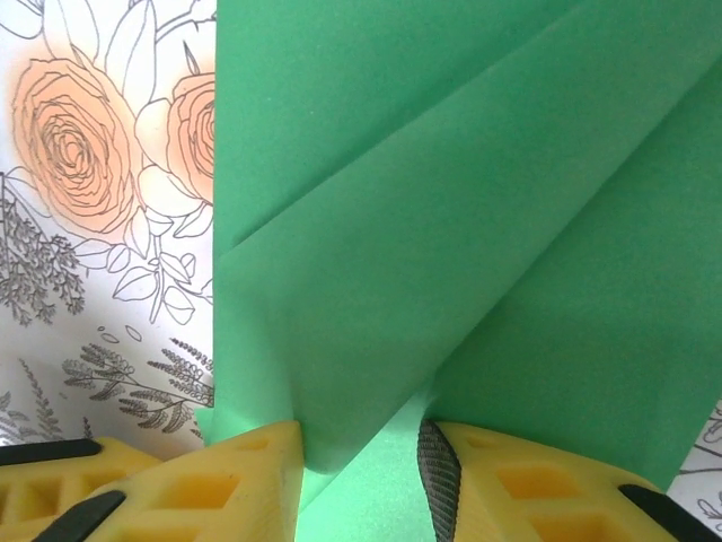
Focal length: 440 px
The horizontal offset in the image from the tool tip to the thin bright green paper sheet at (x=440, y=186) is 0.011 meters to the right.
